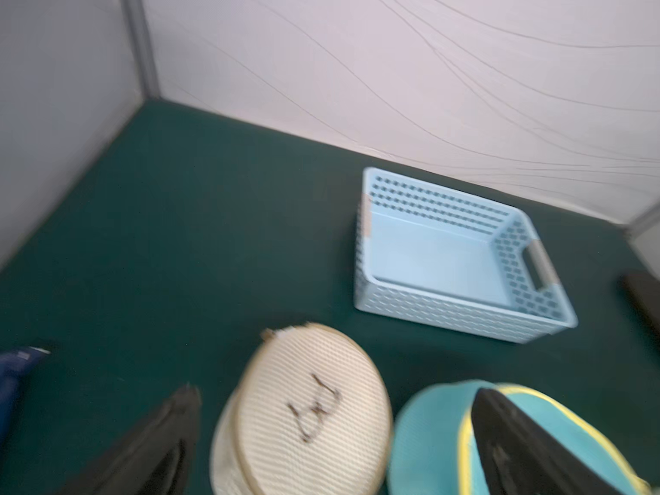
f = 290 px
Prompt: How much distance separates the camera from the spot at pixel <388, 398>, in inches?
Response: Around 13.7 inches

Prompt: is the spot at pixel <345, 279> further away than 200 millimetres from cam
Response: Yes

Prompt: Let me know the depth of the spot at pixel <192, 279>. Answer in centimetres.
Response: Around 37.6 centimetres

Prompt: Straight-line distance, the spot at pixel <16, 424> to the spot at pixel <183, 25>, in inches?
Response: Around 21.6 inches

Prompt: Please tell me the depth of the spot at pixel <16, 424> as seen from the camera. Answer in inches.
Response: Around 10.4 inches

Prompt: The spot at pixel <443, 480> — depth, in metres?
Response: Around 0.225 metres

